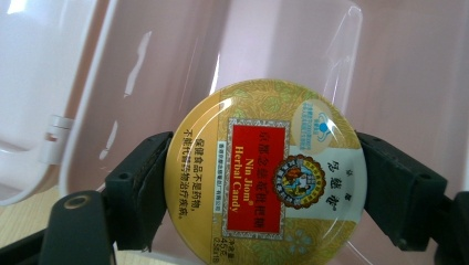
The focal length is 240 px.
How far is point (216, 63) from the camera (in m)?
0.228
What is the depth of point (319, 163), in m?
0.076
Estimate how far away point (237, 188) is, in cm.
7.6
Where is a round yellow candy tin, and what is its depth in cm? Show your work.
Pixel: (266, 172)
Endpoints: (166, 171), (365, 171)
Size in the image = 365 - 166 = 199 px
Physical size ≈ 6.4 cm
Depth = focal length × physical size / size in the image = 240 × 6.4 / 199 = 7.7 cm
